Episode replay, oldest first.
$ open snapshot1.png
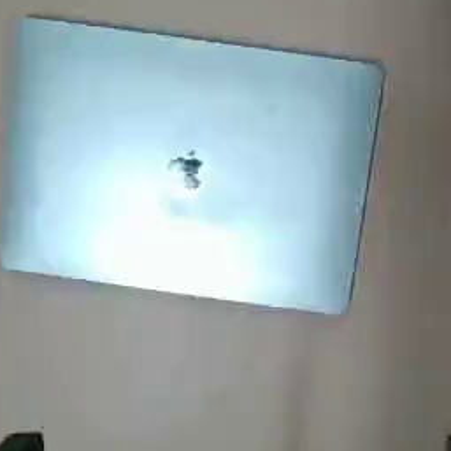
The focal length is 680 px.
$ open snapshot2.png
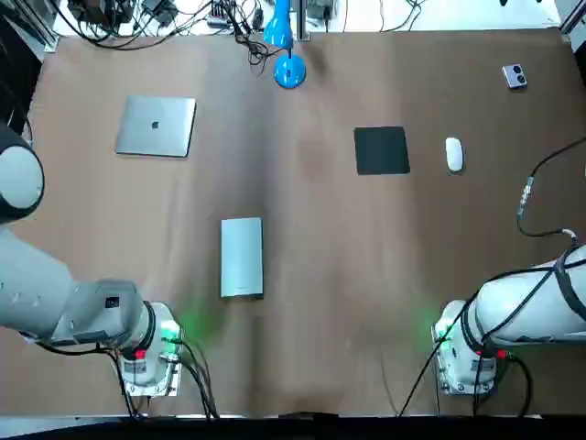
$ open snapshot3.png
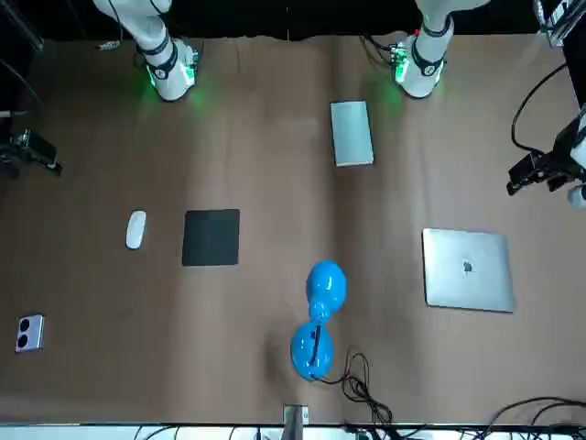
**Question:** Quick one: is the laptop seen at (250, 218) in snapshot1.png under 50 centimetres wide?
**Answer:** yep

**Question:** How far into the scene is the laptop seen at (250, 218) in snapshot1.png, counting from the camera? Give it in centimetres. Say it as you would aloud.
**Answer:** fifty-eight centimetres

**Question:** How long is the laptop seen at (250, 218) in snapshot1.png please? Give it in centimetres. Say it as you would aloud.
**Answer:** thirty-one centimetres

